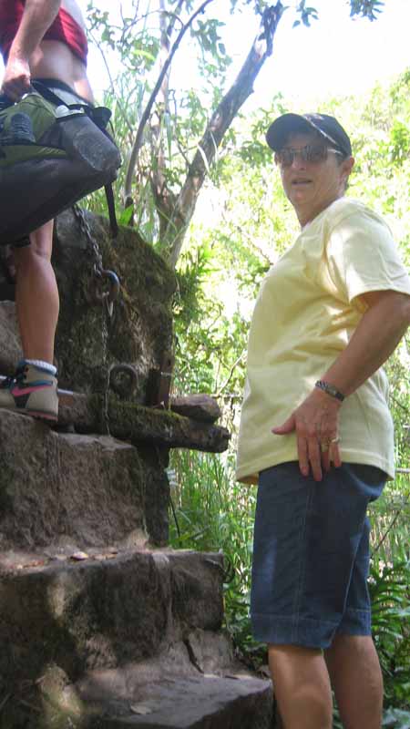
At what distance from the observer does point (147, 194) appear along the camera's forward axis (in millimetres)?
5016

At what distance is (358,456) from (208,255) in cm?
337

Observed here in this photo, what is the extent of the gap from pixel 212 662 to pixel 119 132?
11.4 feet

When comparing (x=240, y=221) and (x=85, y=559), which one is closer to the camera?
(x=85, y=559)

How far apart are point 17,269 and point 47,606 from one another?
3.30ft

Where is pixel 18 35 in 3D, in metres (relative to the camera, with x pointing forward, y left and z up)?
(2.40, 0.58, 1.02)

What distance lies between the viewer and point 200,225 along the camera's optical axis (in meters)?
8.28

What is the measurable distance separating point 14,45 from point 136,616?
1772 millimetres

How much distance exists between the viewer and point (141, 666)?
2.19 meters

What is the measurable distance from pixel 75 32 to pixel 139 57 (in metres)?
2.97

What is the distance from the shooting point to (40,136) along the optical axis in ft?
7.39

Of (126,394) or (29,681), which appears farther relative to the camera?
(126,394)

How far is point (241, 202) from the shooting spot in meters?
11.4

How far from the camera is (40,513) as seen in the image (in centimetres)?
227

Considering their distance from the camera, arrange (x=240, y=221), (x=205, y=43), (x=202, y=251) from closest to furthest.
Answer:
(x=202, y=251)
(x=205, y=43)
(x=240, y=221)

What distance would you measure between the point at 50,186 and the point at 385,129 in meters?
14.6

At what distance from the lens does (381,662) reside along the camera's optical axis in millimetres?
3203

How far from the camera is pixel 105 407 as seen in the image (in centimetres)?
271

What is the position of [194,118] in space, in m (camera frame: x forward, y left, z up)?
(7.04, 0.10, 2.24)

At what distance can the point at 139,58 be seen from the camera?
5.49m

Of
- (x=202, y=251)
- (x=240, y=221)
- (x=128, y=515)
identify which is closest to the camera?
(x=128, y=515)

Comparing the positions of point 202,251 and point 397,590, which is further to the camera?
point 202,251

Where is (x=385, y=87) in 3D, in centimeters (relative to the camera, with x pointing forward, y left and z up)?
(1652, -388, 595)
